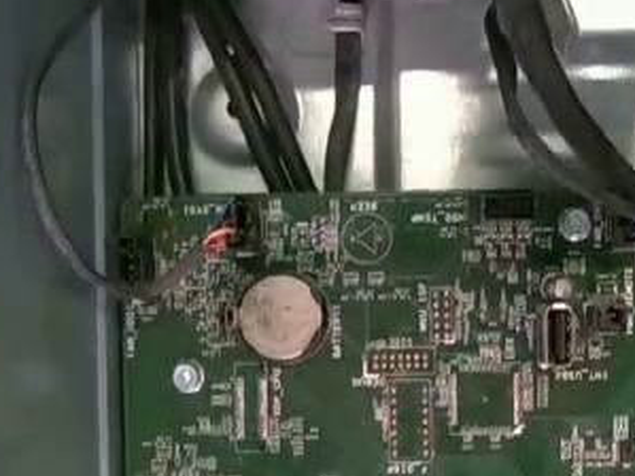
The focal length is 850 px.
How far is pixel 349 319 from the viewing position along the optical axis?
0.675 ft

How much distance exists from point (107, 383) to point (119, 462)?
20 millimetres

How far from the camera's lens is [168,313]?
21.3 centimetres

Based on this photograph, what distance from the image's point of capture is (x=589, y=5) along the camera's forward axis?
0.405ft

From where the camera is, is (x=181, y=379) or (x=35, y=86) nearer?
(x=35, y=86)

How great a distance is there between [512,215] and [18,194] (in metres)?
0.107

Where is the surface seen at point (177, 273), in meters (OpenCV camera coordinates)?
(-0.031, 0.008, 0.197)

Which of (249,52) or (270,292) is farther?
(249,52)

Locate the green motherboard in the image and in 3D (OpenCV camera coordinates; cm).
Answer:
[468, 383], at (3.6, 3.5, 19.9)

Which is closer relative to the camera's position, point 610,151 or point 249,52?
point 610,151

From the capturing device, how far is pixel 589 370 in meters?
0.195

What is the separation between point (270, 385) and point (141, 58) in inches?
3.68

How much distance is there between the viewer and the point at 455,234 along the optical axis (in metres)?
0.204

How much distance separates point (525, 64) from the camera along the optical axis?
0.141 metres

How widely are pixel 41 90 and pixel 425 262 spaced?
0.091 meters

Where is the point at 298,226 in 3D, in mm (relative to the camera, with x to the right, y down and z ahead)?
(-4, -2, 210)

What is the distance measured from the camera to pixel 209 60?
0.770ft

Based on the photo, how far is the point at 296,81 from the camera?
232mm
